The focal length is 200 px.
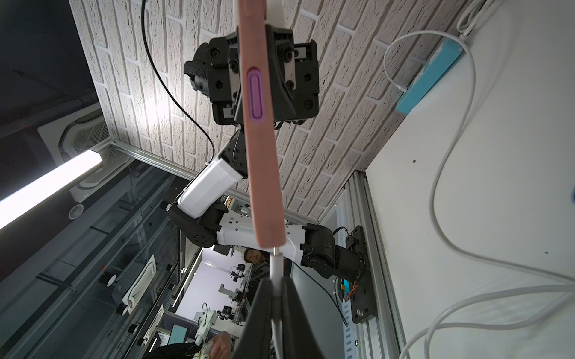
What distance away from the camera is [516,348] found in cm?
19.6

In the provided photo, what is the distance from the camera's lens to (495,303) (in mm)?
221

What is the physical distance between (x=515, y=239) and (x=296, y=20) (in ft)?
1.77

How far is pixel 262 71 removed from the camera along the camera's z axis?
7.5 centimetres

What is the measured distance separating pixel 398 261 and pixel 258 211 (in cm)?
40.3

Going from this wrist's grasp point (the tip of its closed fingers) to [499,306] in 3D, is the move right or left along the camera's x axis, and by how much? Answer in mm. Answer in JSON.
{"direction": "right", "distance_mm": 239}

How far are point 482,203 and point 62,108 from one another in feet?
8.70

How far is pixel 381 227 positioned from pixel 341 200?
27.0 cm

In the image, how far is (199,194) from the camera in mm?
392

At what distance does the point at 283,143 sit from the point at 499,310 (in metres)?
0.57

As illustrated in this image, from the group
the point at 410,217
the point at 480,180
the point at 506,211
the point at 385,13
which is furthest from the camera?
the point at 385,13

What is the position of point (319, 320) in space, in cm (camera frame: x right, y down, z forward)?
(12.0, 38.8, 57.8)

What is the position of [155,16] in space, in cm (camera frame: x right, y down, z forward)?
(-32.2, -39.5, 53.4)

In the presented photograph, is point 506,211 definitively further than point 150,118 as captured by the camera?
No

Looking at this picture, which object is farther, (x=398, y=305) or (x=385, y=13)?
(x=385, y=13)

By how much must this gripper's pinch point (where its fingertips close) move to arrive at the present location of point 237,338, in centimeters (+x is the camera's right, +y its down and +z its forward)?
(-16.8, 57.5, 73.5)

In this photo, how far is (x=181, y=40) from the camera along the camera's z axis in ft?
1.82

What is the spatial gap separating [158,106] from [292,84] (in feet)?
2.21

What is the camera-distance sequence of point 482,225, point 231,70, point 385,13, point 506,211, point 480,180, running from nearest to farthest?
point 231,70 < point 506,211 < point 482,225 < point 480,180 < point 385,13

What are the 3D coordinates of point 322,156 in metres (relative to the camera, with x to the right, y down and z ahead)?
(0.153, -0.063, 0.683)

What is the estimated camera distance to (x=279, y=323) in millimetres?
82

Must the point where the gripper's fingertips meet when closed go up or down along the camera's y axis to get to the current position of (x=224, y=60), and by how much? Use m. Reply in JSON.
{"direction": "up", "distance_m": 0.147}

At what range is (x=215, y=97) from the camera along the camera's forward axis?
0.635 feet

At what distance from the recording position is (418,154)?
1.379ft

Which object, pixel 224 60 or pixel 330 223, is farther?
pixel 330 223

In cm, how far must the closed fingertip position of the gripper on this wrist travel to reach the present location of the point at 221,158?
27.2

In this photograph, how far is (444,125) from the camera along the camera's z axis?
0.38 meters
